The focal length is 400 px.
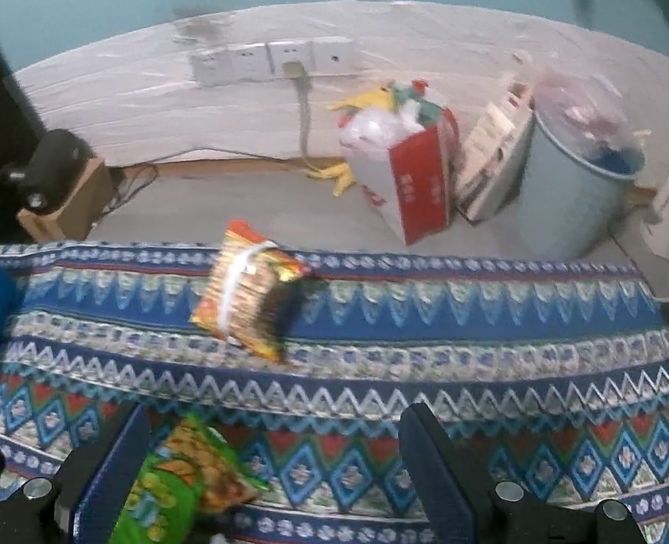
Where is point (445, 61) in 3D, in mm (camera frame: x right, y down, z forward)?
(229, -410, 692)

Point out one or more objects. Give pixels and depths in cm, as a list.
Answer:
- green bag (161, 510): 18.2 cm
- orange-yellow bag (252, 291): 27.1 cm
- red-and-white carton (406, 177): 66.5 cm
- pale blue bin (575, 184): 59.6 cm

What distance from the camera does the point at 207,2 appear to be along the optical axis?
0.62 metres

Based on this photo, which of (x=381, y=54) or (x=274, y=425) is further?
(x=381, y=54)

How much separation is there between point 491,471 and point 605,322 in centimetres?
15.9

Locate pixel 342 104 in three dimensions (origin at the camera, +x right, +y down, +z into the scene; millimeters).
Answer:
(21, -308, 700)

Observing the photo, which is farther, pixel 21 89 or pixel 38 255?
pixel 21 89

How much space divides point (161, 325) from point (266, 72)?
0.64 m

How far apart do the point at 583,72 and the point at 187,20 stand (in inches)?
28.79

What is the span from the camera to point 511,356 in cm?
28.8

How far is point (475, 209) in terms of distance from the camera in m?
0.80

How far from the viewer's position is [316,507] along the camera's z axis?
0.24 metres

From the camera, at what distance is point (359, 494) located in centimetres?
24.8

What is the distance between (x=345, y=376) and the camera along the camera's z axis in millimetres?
293

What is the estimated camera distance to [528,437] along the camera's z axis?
257mm

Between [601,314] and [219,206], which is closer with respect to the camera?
[601,314]

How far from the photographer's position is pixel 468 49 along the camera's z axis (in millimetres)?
661

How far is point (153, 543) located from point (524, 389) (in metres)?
0.27
